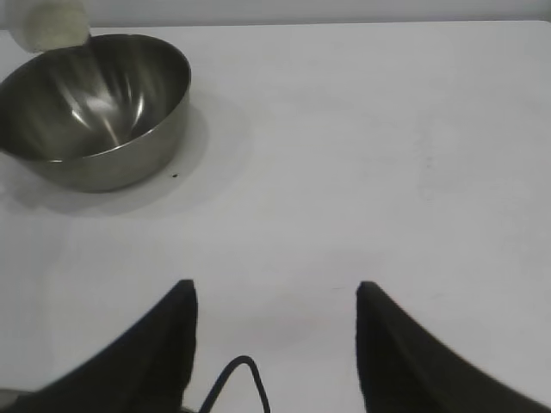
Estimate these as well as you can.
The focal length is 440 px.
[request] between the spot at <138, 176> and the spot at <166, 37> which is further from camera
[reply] The spot at <166, 37>
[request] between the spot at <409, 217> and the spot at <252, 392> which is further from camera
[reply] The spot at <409, 217>
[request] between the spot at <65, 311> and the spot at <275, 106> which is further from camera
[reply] The spot at <275, 106>
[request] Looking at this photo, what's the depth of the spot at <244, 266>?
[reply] 371 millimetres
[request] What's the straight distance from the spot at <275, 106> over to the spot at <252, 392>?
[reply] 319 millimetres
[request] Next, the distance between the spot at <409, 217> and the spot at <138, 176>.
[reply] 249 millimetres
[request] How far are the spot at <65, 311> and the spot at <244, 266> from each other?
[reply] 147 millimetres
